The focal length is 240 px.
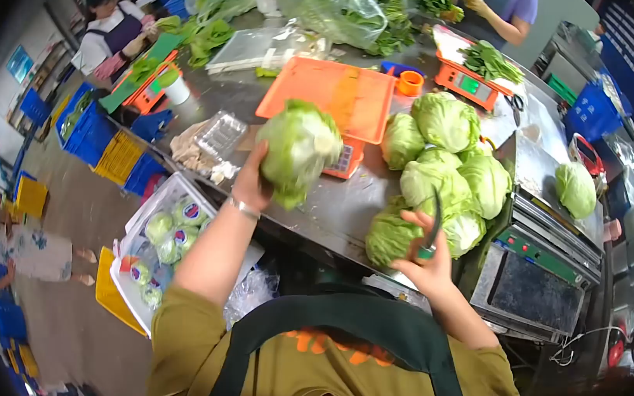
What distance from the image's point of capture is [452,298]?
28.4 centimetres

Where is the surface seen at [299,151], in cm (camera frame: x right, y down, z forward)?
(-2.3, -6.3, 31.5)

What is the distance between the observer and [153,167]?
1.41 metres

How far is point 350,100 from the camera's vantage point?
21.57 inches

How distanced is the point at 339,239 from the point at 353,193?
12.3cm

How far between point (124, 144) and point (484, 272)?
180.6cm

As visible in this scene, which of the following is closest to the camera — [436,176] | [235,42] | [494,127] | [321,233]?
[436,176]

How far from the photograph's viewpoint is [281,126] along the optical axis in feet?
1.05

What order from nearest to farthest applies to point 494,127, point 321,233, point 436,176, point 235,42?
point 436,176 → point 321,233 → point 494,127 → point 235,42

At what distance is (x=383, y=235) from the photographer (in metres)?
0.45

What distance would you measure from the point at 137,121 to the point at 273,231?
0.85 meters

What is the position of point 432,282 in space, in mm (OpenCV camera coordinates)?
(159, 118, 289)

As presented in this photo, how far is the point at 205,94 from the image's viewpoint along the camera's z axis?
75.8 cm

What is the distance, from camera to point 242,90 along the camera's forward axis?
2.407 feet

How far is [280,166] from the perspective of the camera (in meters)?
0.32

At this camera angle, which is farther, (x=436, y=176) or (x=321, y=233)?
(x=321, y=233)

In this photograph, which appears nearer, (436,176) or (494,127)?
(436,176)

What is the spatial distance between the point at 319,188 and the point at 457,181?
329 mm

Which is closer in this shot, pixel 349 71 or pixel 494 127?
pixel 349 71

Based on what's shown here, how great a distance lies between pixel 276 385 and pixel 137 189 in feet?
5.55

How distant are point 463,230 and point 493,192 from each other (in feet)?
0.34

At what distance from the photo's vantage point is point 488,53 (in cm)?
53.2

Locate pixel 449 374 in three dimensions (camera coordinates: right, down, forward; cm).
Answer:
(14.4, 19.7, 17.8)
